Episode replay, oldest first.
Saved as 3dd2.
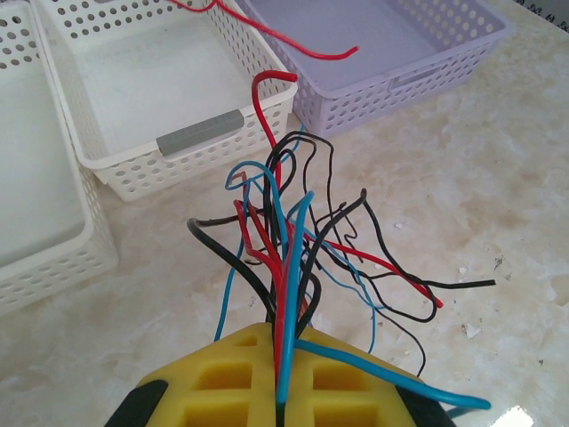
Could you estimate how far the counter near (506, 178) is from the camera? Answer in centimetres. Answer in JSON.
{"answer_cm": 39.1}

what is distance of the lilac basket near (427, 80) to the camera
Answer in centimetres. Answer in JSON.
{"answer_cm": 40.1}

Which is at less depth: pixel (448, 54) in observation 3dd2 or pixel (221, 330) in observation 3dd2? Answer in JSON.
{"answer": "pixel (221, 330) in observation 3dd2"}

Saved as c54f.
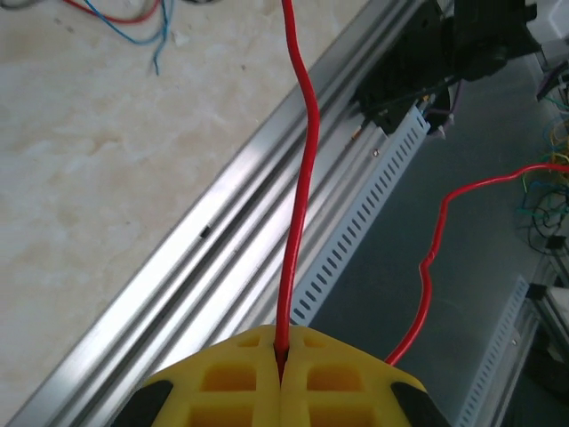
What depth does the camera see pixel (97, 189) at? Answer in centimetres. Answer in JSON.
{"answer_cm": 26.5}

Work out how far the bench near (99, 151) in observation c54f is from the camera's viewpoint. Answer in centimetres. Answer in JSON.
{"answer_cm": 26.5}

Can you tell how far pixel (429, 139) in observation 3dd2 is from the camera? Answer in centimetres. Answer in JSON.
{"answer_cm": 41.5}

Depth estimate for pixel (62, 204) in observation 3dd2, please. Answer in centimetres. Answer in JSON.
{"answer_cm": 36.2}

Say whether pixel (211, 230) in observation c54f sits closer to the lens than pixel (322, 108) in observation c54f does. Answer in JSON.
{"answer": true}

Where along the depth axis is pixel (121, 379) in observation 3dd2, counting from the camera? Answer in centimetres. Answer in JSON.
{"answer_cm": 28.9}

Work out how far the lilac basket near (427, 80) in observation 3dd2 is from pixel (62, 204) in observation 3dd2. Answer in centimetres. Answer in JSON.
{"answer_cm": 42.5}

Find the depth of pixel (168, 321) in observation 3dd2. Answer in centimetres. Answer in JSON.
{"answer_cm": 31.2}

